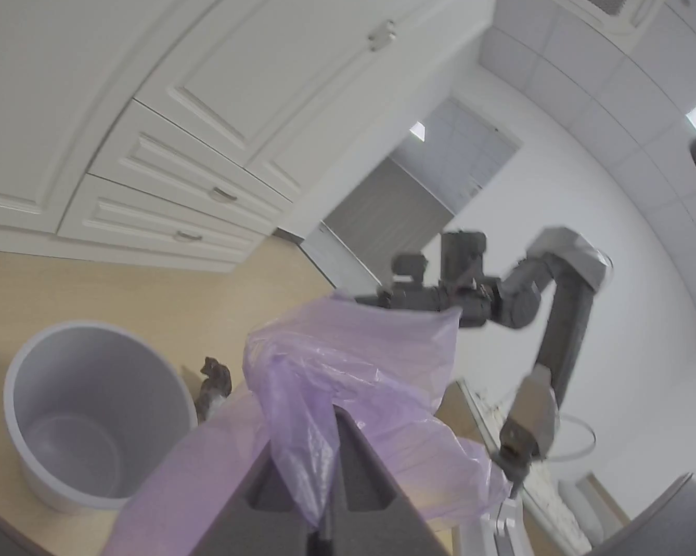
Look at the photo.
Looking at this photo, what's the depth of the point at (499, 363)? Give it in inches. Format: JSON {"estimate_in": 89.7}
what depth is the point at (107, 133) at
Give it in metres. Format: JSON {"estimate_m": 0.356}
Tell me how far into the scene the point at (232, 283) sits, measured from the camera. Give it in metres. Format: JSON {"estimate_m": 1.136}
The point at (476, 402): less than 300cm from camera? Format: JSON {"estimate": true}
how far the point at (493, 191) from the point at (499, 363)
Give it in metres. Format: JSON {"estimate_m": 1.593}
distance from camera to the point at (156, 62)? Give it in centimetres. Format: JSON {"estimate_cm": 33.0}
